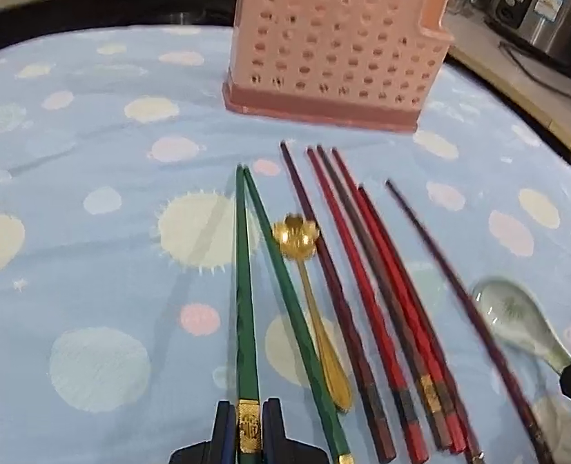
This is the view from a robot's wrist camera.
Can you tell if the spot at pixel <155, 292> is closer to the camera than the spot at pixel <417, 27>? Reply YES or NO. YES
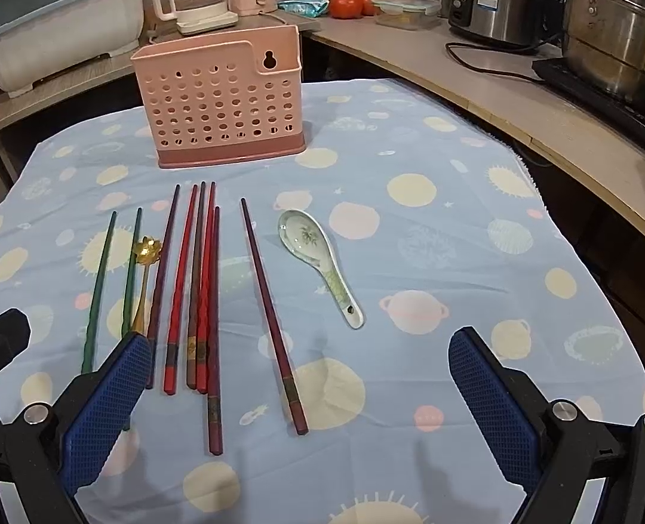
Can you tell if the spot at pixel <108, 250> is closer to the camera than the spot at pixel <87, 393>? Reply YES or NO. NO
